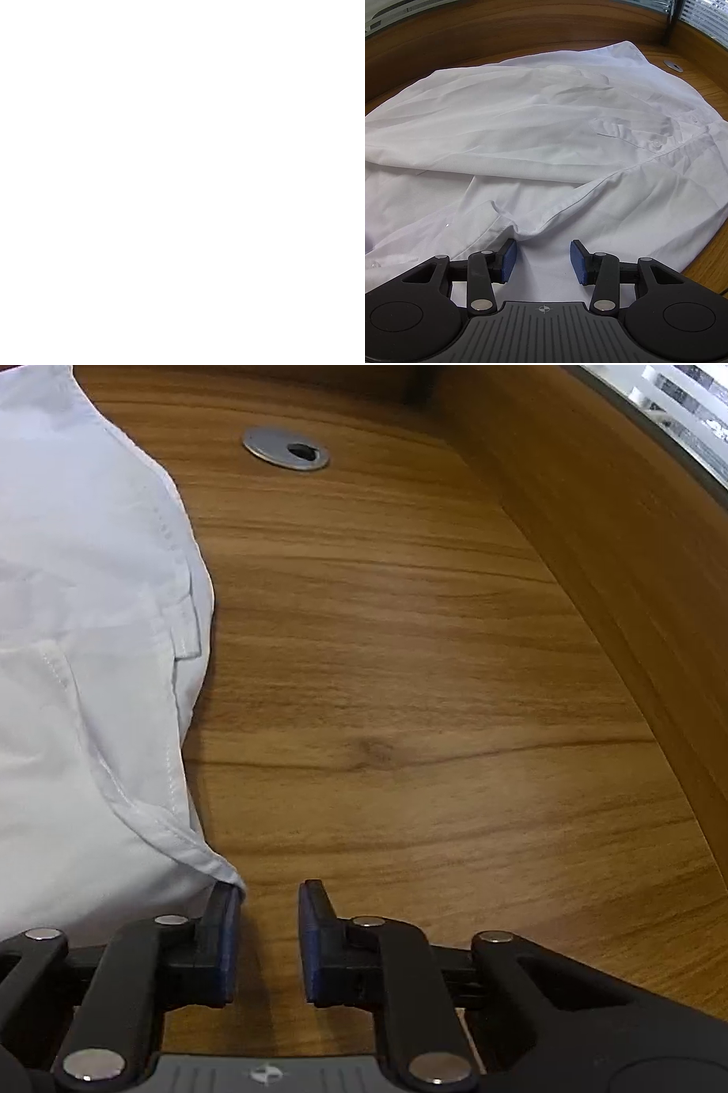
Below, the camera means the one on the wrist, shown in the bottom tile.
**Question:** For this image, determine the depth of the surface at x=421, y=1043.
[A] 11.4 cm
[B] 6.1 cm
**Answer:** [B] 6.1 cm

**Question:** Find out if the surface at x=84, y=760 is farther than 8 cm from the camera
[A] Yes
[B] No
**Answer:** [A] Yes

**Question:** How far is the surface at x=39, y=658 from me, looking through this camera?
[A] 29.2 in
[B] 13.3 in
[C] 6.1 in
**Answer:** [C] 6.1 in

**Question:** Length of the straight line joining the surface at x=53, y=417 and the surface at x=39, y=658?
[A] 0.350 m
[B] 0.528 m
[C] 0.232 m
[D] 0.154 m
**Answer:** [C] 0.232 m

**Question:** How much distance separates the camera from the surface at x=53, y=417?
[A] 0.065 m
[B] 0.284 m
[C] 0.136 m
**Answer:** [B] 0.284 m

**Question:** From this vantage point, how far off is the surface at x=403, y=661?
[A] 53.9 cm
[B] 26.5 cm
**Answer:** [B] 26.5 cm

